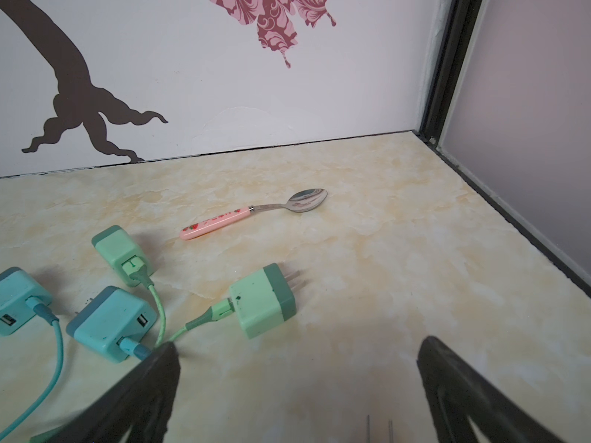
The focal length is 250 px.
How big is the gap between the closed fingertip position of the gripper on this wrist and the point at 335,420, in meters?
0.101

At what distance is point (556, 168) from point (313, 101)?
355mm

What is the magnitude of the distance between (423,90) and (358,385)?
47.8 cm

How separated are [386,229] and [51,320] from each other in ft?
1.055

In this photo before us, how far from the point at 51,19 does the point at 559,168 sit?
27.53 inches

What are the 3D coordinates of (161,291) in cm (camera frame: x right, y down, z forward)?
(-12.8, 6.2, 24.3)

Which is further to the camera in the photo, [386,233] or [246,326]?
[386,233]

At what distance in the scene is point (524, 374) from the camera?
0.174m

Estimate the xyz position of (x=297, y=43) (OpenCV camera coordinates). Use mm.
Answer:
(4, -274, 398)

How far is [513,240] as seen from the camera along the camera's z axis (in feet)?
0.845

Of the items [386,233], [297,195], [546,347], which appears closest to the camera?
[546,347]

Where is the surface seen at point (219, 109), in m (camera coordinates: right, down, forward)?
(-0.135, -0.187, 0.438)

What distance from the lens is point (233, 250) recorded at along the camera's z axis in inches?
10.70

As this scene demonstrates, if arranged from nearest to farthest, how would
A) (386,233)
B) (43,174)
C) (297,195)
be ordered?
(386,233) < (297,195) < (43,174)

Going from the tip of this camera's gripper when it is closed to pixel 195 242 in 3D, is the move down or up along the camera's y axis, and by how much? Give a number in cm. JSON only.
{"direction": "up", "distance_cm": 2.6}

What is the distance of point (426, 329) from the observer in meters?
0.200

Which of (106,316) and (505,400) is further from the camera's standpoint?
(106,316)

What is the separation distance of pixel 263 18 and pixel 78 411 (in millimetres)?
472

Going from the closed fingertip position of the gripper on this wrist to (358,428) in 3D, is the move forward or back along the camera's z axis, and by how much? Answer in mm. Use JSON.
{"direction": "forward", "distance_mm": 63}

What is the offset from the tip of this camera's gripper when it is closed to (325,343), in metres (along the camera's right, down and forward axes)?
(0.021, 0.042, 0.101)

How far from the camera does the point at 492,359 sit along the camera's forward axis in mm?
181

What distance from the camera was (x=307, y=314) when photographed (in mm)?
216

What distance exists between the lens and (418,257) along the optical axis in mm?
251

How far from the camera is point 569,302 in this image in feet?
0.678

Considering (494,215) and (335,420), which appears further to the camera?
(494,215)

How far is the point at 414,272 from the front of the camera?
0.238 metres

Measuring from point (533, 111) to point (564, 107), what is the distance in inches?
1.29
